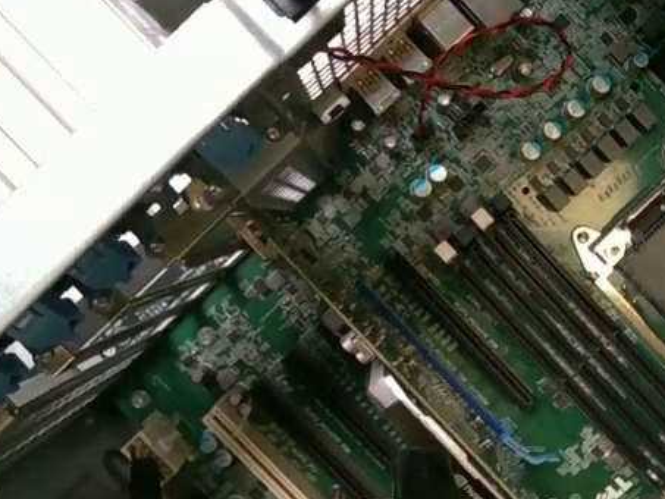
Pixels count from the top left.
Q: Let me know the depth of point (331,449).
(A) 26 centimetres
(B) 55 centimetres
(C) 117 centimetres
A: (A) 26 centimetres
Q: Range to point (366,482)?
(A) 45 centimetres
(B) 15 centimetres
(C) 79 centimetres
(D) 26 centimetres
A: (D) 26 centimetres
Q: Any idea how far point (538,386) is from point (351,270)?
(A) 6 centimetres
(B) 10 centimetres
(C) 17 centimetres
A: (B) 10 centimetres
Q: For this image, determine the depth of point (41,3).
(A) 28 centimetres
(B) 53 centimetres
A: (A) 28 centimetres
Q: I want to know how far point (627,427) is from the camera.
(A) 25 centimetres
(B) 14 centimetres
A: (A) 25 centimetres
